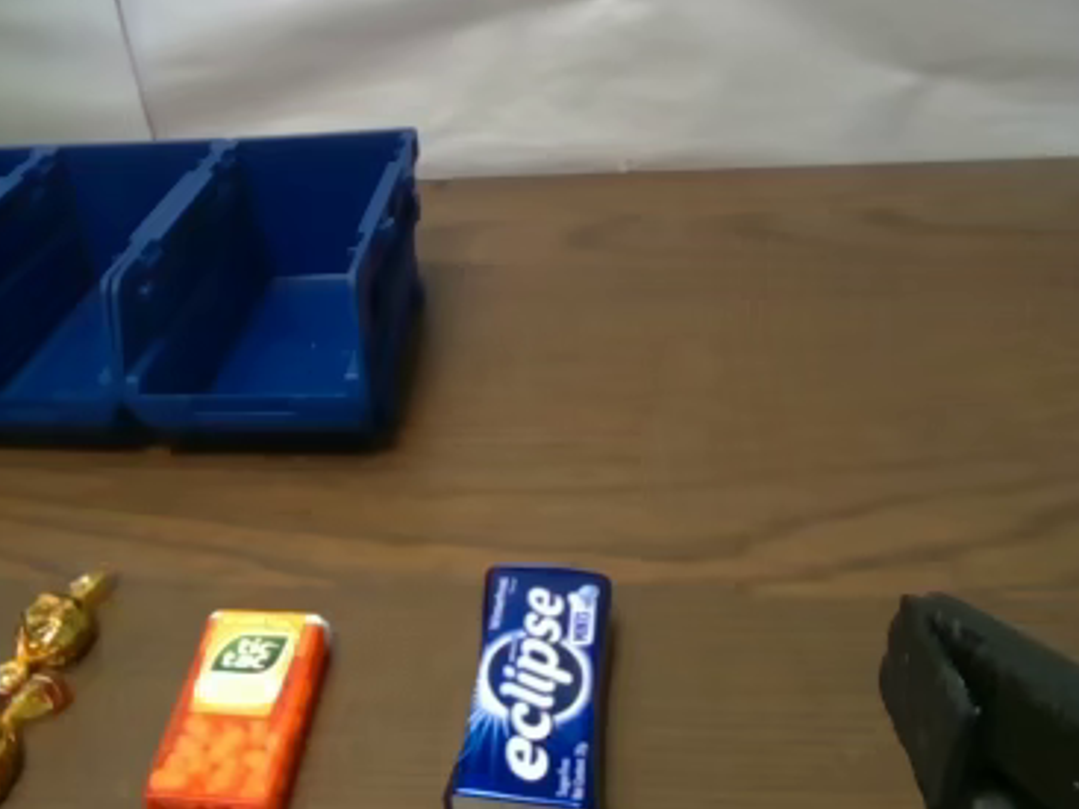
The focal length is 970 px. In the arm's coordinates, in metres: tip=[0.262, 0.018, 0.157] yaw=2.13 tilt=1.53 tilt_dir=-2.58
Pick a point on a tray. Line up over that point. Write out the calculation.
Tray: at (57, 292)
Spot straight below the gripper: below the picture
Offset right in the picture ≈ -0.222 m
Offset up in the picture ≈ 0.354 m
Picture right, in the arm's axes = (cos(yaw), sin(yaw)) = (cos(2.13), sin(2.13)) = (-0.531, 0.848)
Picture up, in the arm's axes = (-sin(yaw), cos(yaw)) = (-0.848, -0.531)
Move = offset right · picture right + offset up · picture up = -0.222 · (-0.531, 0.848) + 0.354 · (-0.848, -0.531) = (-0.182, -0.376) m
Target = tip + move = (0.262, 0.018) + (-0.182, -0.376) = (0.080, -0.358) m
Length of the move = √((-0.182)² + (-0.376)²) = 0.418 m
Lined up already (within 0.02 m)? 0.418 ≥ 0.02, so no
